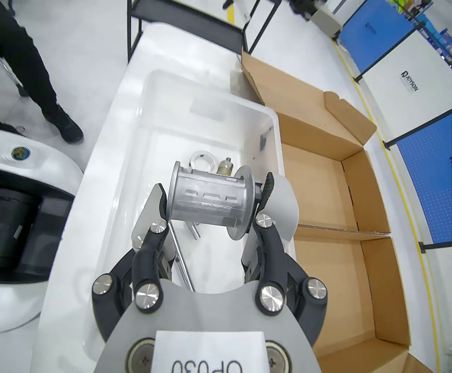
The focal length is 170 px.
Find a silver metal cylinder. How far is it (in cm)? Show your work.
Pixel: (208, 202)
Edge pixels: (168, 198), (254, 203)
Size in pixels = sqrt((254 - 168)^2 + (203 - 198)^2) = 86 px
Actual size ≈ 5.3 cm
Depth = focal length * actual size / size in pixels = 170 * 5.3 / 86 = 10.5 cm
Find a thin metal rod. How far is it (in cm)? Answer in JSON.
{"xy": [182, 258], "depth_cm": 22.6}
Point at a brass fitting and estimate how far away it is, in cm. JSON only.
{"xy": [225, 166], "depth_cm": 28.8}
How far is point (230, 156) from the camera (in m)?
0.325
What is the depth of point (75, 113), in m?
0.948
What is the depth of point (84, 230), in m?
0.211
